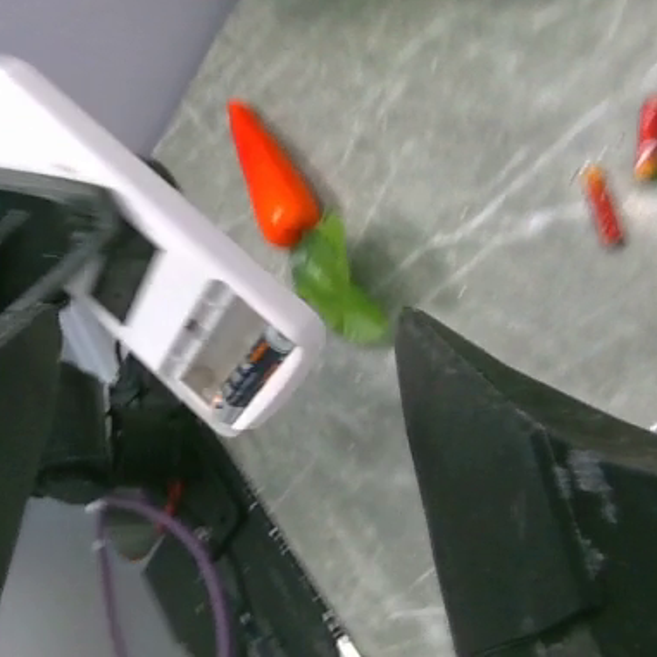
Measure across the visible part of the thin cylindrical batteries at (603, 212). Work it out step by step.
True span ≈ 4.7 cm
Opposite edges: (588, 165), (615, 246)
Span in pixels = √((615 − 588)² + (246 − 165)²) = 85 px
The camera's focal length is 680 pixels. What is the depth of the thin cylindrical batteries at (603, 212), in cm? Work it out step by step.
Depth = focal length × true span / span in pixels = 680 × 4.7 / 85 = 37.6 cm
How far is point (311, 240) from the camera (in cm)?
46.4
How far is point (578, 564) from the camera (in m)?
0.07
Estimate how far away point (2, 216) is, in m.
0.21
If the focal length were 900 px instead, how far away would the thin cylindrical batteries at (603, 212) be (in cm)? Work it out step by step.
Depth = focal length × true span / span in pixels = 900 × 4.7 / 85 = 49.8 cm
